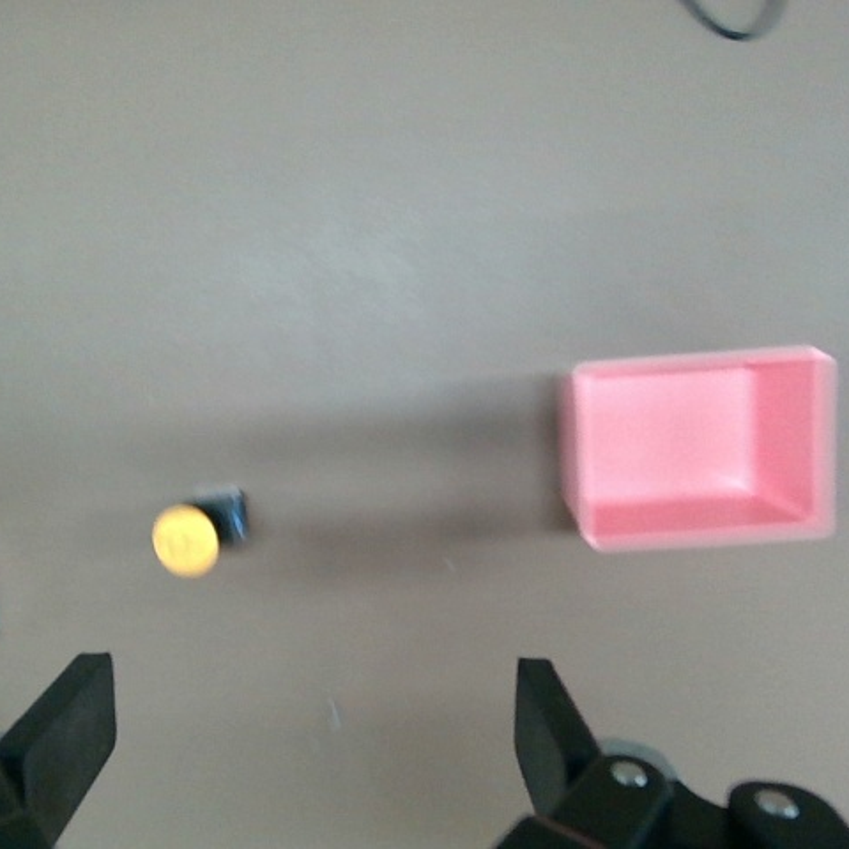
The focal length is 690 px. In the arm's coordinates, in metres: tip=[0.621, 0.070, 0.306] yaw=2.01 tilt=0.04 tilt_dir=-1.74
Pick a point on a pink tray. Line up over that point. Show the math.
Pink tray: pixel (690, 450)
Going straight down, the gripper lands at: (362, 471)
Offset right in the image ~ 0.224 m
Offset up in the image ~ 0.014 m
Image right, in the arm's axes = (cos(yaw), sin(yaw)) = (cos(2.01), sin(2.01)) = (-0.425, 0.905)
Image up, in the arm's axes = (-sin(yaw), cos(yaw)) = (-0.905, -0.425)
Move = offset right * image right + offset up * image up = 0.224 * (-0.425, 0.905) + 0.014 * (-0.905, -0.425) = (-0.108, 0.197) m
New position = tip + move = (0.621, 0.070) + (-0.108, 0.197) = (0.513, 0.267) m
Distance to move = sqrt((-0.108)**2 + 0.197**2) = 0.225 m
Already lined up (within 0.02 m)? 0.225 >= 0.02, so no
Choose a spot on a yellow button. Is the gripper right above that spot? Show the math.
Yellow button: pixel (183, 535)
Going straight down, the gripper lands at: (362, 471)
Offset right in the image ~ -0.102 m
Offset up in the image ~ -0.024 m
Image right, in the arm's axes = (cos(yaw), sin(yaw)) = (cos(2.01), sin(2.01)) = (-0.425, 0.905)
Image up, in the arm's axes = (-sin(yaw), cos(yaw)) = (-0.905, -0.425)
Move = offset right * image right + offset up * image up = -0.102 * (-0.425, 0.905) + (-0.024) * (-0.905, -0.425) = (0.065, -0.082) m
New position = tip + move = (0.621, 0.070) + (0.065, -0.082) = (0.686, -0.012) m
Distance to move = sqrt(0.065**2 + (-0.082)**2) = 0.105 m
Lined up (within 0.02 m)? 0.105 >= 0.02, so no
